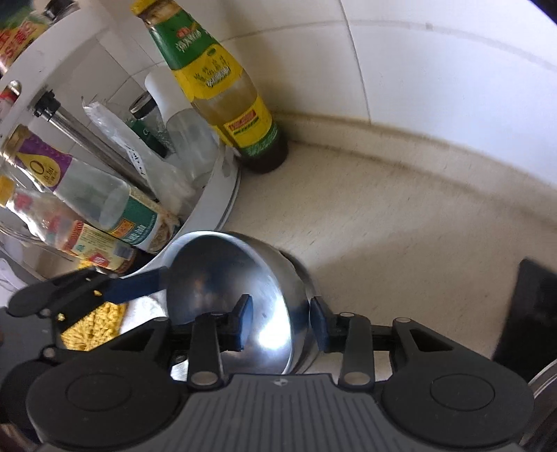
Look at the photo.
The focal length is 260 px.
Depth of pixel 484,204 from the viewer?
about 8.5 in

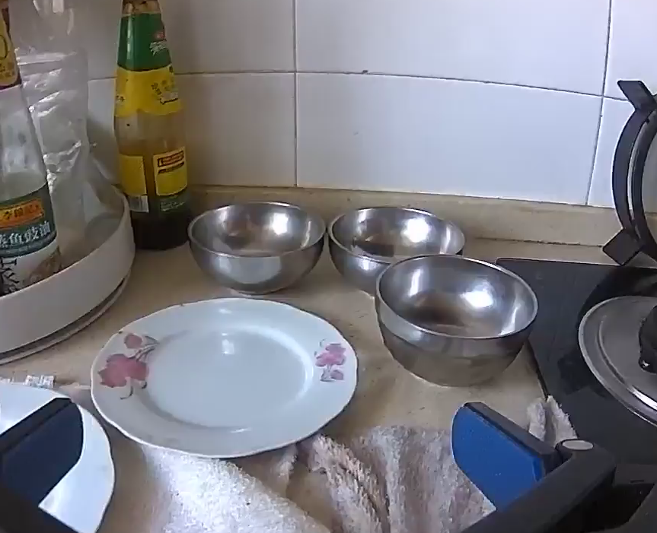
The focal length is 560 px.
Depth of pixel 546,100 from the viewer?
about 21.5 in

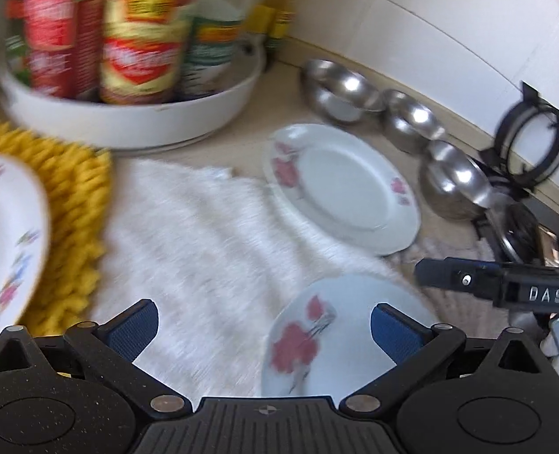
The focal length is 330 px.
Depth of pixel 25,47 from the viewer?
about 7.6 in

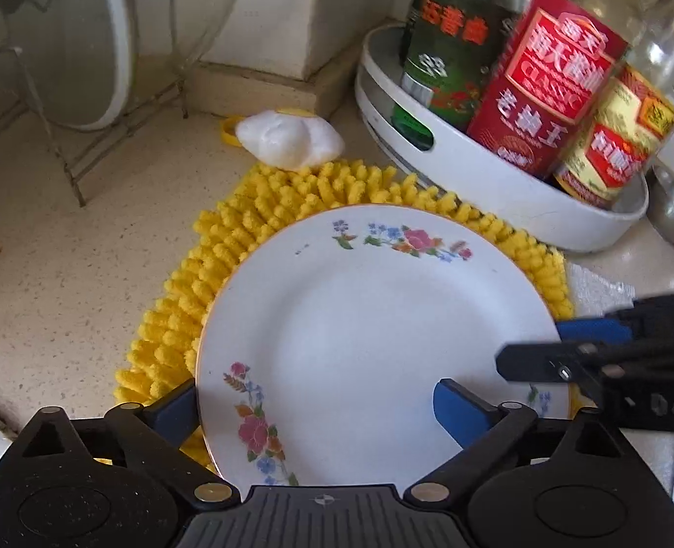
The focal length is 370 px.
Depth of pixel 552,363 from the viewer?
about 5.0 in

